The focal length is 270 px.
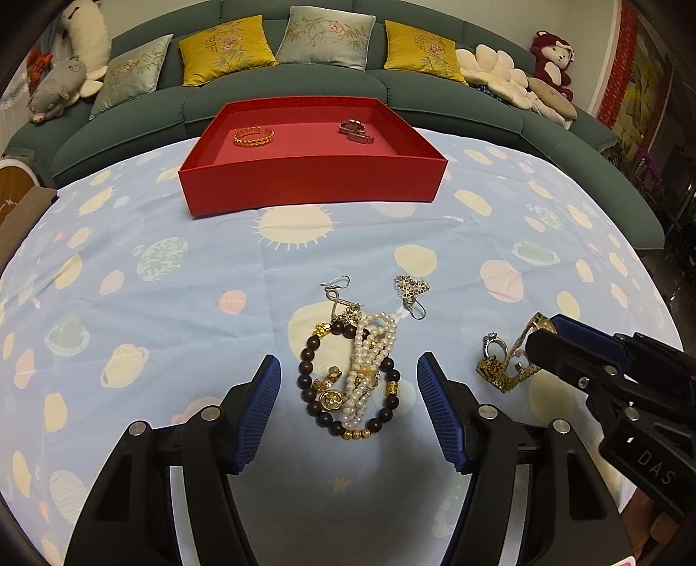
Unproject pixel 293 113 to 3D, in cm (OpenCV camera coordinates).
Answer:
(-8.7, -27.9, 34.7)

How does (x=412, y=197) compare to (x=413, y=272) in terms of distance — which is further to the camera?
(x=412, y=197)

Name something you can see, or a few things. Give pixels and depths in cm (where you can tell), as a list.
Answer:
- gold watch (504, 374): 15.1 cm
- red tray (313, 183): 21.5 cm
- gold bangle (253, 136)
- blue patterned cloth (173, 304): 15.9 cm
- silver ring (493, 339)

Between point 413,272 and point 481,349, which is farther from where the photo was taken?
point 413,272

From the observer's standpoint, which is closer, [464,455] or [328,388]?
[464,455]

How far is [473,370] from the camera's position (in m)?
0.15

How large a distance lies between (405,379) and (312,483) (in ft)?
0.26

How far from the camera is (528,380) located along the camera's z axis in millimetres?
150

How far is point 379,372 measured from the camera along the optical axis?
0.489 feet

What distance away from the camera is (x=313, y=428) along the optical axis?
126 mm

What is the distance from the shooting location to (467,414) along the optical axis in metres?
0.07

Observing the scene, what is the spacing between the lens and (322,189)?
0.732ft

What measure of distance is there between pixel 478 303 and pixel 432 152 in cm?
16.0

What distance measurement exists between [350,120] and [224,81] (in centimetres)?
78.8

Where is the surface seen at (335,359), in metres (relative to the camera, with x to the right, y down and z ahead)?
(-0.008, 0.038, 0.151)

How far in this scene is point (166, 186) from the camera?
244 millimetres

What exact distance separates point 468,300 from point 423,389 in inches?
4.00

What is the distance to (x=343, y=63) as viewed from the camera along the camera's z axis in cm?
87.7
